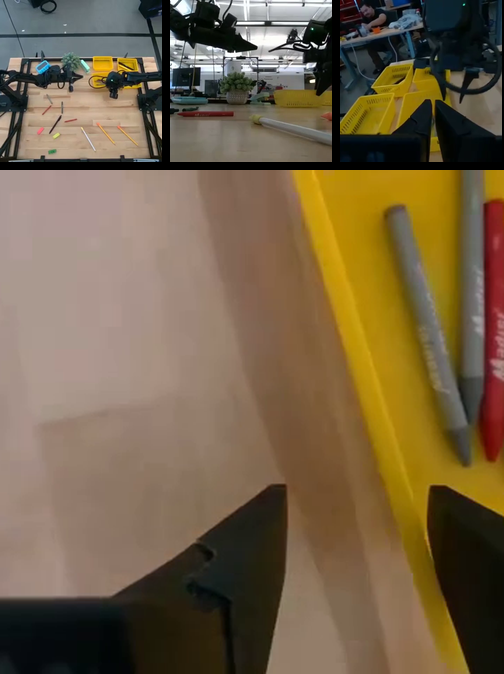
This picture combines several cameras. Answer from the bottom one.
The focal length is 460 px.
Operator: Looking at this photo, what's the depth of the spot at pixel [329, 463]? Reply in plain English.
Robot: The spot at pixel [329, 463] lies at roughly 14.6 centimetres from the camera.
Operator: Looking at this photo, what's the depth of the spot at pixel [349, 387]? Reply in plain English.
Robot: The spot at pixel [349, 387] lies at roughly 14.7 centimetres from the camera.
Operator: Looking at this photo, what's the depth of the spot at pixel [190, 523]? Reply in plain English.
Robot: The spot at pixel [190, 523] lies at roughly 14.6 centimetres from the camera.
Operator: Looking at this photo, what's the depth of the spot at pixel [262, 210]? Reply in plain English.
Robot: The spot at pixel [262, 210] lies at roughly 15.0 centimetres from the camera.
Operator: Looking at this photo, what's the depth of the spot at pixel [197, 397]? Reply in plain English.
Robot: The spot at pixel [197, 397] lies at roughly 14.8 centimetres from the camera.
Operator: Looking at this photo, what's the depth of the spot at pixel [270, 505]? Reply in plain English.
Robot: The spot at pixel [270, 505] lies at roughly 9.2 centimetres from the camera.
